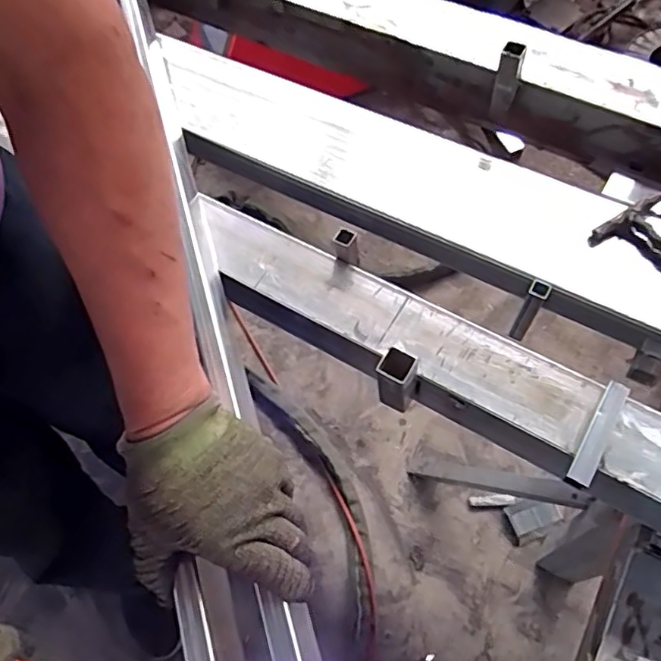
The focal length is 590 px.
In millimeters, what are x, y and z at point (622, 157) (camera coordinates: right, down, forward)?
(369, -219, 747)

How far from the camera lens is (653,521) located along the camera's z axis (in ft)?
1.805

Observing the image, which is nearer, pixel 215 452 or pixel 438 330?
pixel 215 452

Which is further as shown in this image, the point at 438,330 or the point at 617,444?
the point at 438,330

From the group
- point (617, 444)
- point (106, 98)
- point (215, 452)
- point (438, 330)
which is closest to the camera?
point (106, 98)

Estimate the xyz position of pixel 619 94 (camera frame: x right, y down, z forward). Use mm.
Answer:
(352, -287, 720)

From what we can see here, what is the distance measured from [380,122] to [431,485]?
0.769m

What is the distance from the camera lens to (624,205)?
69.4 cm

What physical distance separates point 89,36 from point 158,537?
12.33 inches

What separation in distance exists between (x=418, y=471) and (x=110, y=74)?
1065 mm

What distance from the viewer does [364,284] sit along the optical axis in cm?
63.8

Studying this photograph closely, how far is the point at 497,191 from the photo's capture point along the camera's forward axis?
741 mm

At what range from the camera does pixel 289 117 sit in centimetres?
85.3

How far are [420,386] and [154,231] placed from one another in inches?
13.07

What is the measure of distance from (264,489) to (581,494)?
0.643 meters

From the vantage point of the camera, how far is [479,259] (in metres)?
0.684

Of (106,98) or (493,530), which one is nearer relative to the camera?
(106,98)

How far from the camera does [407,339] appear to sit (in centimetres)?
60.3

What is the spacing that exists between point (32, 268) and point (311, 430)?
836 millimetres

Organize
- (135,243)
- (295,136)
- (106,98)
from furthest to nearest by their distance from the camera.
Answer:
(295,136) → (135,243) → (106,98)

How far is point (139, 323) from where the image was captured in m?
0.381

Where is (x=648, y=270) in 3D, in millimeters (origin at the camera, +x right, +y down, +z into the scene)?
(350, -66, 652)

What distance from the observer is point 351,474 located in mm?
1271
